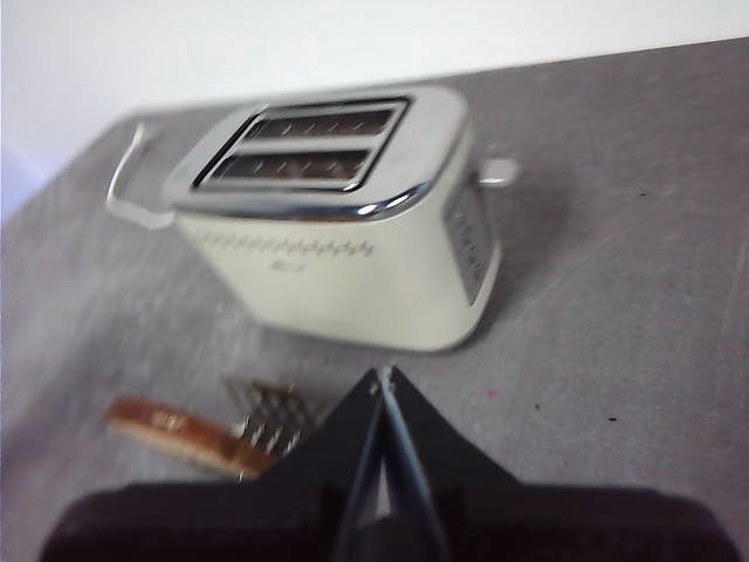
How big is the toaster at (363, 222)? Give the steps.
Physical size ≈ 24.9 cm
Endpoints: (188, 240), (485, 211)
Apparent size = √((485 - 188)² + (240 - 211)²) = 298 px
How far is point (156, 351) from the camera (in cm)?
58.3
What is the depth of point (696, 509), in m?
0.06
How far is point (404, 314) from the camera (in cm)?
41.3
